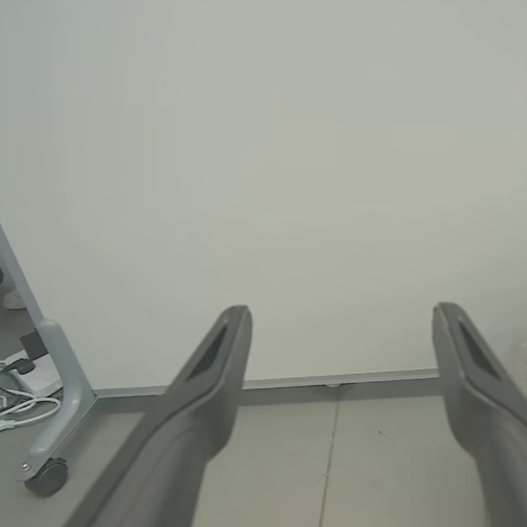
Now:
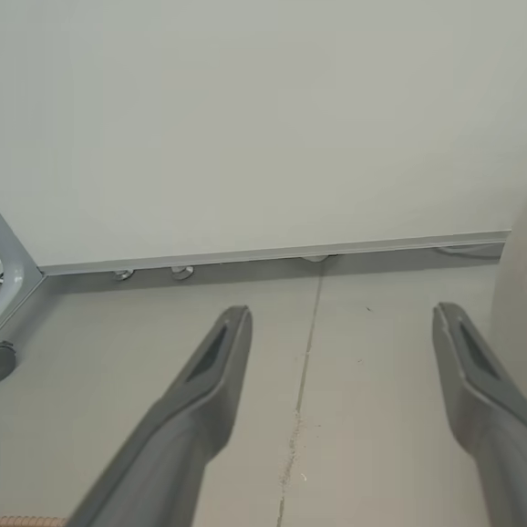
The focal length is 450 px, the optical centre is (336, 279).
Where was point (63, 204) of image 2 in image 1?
[125, 338]
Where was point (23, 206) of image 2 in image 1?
[90, 339]
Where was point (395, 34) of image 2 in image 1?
[399, 219]
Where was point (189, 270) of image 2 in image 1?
hidden
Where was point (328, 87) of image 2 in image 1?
[348, 255]
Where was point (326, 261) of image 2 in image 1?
[343, 387]
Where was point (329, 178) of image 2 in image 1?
[347, 320]
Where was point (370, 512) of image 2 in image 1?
out of view
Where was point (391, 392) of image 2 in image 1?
[403, 512]
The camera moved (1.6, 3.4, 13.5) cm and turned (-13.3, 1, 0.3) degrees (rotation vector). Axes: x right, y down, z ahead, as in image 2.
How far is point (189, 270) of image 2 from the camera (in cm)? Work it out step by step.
In image 1: hidden, so can't triangulate
Depth ≈ 82.6 cm
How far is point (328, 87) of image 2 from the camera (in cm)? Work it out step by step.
In image 1: (348, 255)
Lens distortion: small
Corrected for the turn = (348, 255) rotated by (13.3, -1, -0.3) degrees = (340, 147)
Disparity in y = 147 − 87 = 60 px
Pixels from centre = 147 − 279 = -132 px
Depth = (focal length × move down − pixels from centre × move ahead) / disparity = (450 × 3.4 − (-132) × 13.5) / 60 = (1530 − (-1782)) / 60 = 3312 / 60 = 55.2 cm
